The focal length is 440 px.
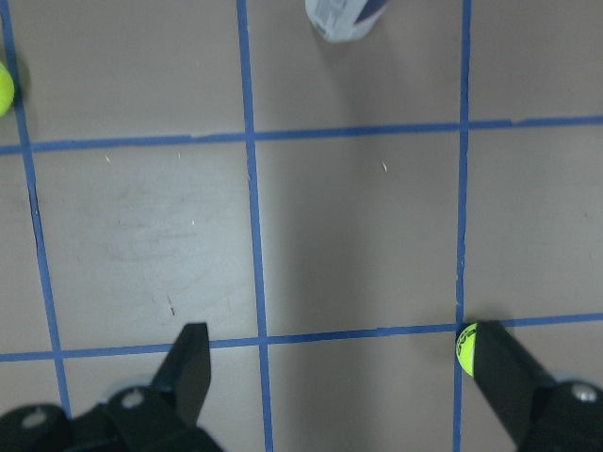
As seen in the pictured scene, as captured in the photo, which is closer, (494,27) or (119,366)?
(494,27)

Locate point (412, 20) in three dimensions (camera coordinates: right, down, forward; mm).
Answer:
(110, -219, 471)

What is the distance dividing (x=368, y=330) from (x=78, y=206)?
0.36 metres

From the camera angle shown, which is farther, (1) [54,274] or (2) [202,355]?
(1) [54,274]

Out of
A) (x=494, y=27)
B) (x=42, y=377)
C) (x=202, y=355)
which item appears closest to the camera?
(x=202, y=355)

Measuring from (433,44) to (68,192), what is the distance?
429 mm

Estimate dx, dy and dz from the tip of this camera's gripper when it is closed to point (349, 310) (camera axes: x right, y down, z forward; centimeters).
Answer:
(3.6, 6.4, 36.6)

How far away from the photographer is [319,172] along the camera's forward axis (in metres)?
0.49

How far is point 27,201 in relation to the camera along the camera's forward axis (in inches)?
18.83

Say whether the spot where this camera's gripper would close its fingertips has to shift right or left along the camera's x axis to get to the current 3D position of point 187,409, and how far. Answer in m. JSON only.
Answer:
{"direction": "left", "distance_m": 0.044}

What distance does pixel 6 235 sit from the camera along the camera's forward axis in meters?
0.48

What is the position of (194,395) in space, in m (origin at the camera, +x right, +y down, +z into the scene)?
(-0.033, 0.049, 0.126)

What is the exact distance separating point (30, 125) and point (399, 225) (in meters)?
0.41

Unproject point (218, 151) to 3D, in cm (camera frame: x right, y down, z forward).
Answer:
(-10.0, -8.0, 48.2)

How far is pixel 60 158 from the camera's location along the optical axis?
1.551 ft

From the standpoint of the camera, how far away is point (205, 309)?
513mm

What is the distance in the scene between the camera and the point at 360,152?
49.3cm

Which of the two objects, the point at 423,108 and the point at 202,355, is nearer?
the point at 202,355

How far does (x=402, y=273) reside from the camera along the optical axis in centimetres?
52.2

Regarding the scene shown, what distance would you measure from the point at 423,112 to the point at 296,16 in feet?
0.56

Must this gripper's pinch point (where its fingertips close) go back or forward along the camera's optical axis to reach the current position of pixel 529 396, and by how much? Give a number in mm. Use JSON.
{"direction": "back", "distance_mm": 52}

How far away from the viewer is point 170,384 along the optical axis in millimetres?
109

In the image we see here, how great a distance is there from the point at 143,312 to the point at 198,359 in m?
0.42

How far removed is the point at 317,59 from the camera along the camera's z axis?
472mm

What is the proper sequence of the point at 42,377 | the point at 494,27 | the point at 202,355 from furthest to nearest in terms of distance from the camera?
the point at 42,377 > the point at 494,27 > the point at 202,355

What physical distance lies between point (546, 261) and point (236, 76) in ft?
1.38

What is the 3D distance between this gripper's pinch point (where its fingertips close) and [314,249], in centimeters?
35.0
